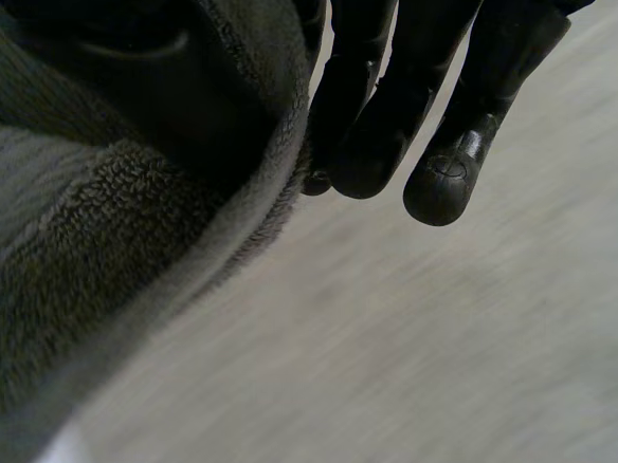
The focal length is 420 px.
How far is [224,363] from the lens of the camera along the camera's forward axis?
54.1 centimetres

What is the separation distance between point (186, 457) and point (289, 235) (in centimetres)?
30.9

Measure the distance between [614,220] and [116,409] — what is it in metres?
0.704

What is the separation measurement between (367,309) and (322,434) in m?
0.163

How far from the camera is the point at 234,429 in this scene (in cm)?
51.6

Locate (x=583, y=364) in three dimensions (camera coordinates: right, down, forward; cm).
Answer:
(33.7, 16.3, 51.1)

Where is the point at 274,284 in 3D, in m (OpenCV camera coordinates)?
(-0.047, 0.072, 0.567)

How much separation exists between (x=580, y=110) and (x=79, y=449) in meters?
0.832

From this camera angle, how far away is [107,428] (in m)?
0.526

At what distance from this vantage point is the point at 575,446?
19.13 inches

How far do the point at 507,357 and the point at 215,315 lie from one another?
37.7 cm

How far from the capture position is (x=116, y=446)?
0.519 meters

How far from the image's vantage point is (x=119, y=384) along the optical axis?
54.2 centimetres

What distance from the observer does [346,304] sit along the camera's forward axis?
0.552 m

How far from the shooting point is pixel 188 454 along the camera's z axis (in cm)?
51.2

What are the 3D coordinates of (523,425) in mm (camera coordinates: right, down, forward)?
(255, 231, 496)

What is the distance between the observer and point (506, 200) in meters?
0.580

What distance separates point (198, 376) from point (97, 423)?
0.140 m
